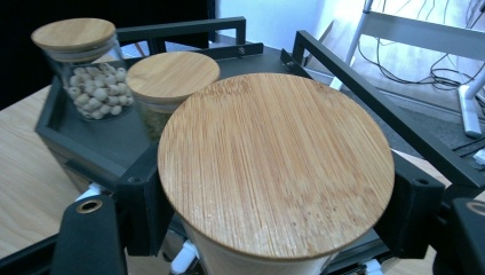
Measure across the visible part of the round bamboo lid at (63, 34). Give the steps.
Real size ≈ 6.8 cm
Opposite edges: (32, 34), (112, 34)
Size in the image = 112 - 32 = 80 px
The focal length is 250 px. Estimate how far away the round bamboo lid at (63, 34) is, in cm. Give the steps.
Distance from the camera = focal length · real size / size in the image = 250 · 6.8 / 80 = 21.2 cm
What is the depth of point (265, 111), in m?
0.07
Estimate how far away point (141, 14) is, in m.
1.35
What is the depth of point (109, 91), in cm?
25.1
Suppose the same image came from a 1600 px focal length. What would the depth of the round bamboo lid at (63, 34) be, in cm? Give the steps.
Distance from the camera = focal length · real size / size in the image = 1600 · 6.8 / 80 = 136.0 cm
